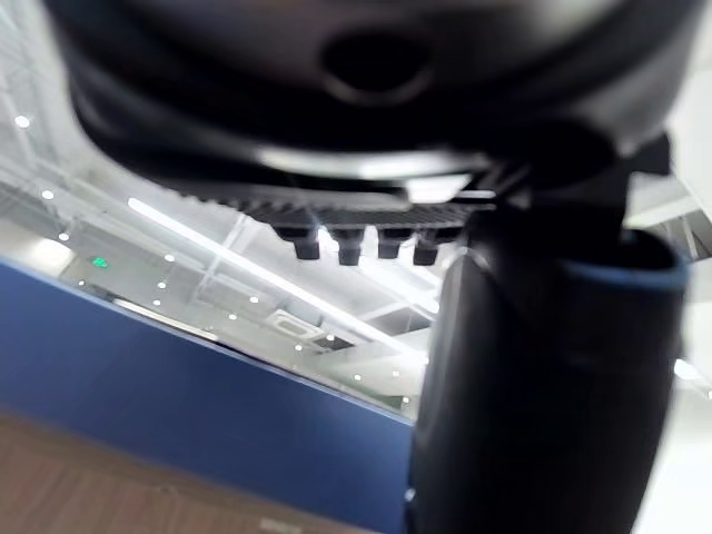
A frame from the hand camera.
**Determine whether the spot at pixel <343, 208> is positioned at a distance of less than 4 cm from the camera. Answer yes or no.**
no

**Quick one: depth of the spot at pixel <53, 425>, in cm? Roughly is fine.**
11

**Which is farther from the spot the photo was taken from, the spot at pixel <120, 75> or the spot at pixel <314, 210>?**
spot at pixel <314, 210>

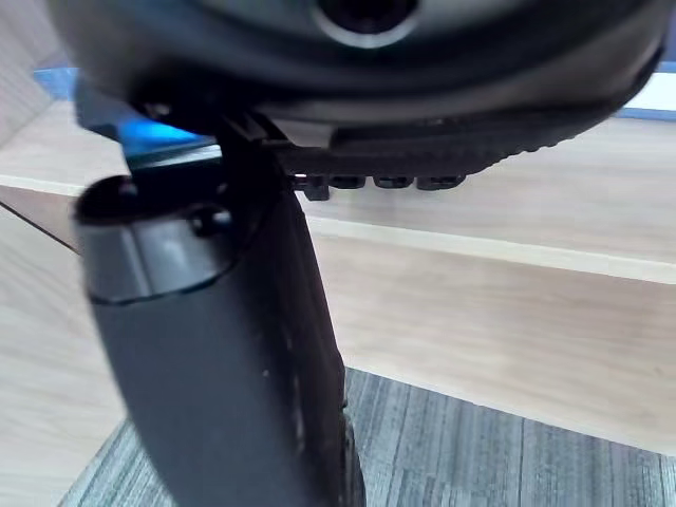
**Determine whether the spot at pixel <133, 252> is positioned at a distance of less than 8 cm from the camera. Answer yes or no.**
yes

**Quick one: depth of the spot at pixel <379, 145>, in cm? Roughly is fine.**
6

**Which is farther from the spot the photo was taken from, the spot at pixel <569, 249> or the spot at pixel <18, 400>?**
spot at pixel <18, 400>

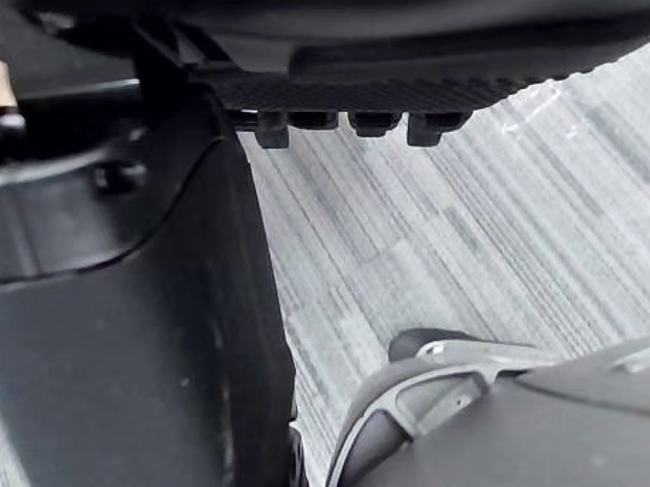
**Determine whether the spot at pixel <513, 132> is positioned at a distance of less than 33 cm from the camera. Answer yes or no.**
no

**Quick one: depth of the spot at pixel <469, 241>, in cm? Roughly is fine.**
54

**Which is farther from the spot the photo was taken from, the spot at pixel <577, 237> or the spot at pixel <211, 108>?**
spot at pixel <577, 237>

